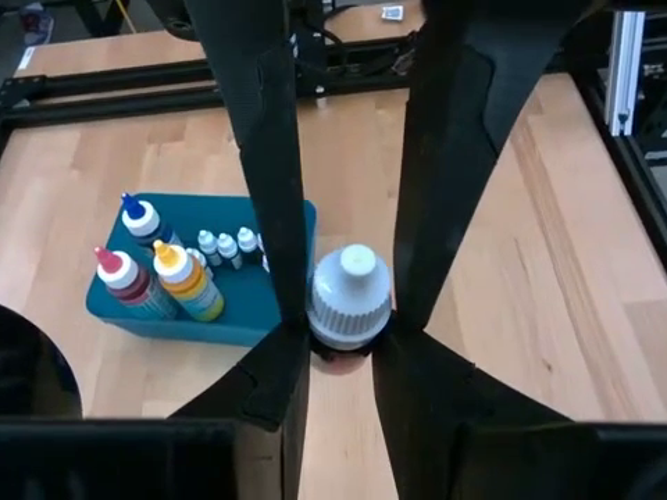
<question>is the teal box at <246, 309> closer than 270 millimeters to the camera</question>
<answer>No</answer>
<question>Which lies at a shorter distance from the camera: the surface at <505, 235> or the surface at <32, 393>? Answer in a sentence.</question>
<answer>It's the surface at <32, 393>.</answer>
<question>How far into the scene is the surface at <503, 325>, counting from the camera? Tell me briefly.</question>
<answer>Looks like 401 millimeters.</answer>
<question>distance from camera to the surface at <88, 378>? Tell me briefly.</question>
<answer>Depth: 391 millimeters.</answer>
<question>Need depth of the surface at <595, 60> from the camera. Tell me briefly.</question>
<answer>Roughly 542 millimeters.</answer>
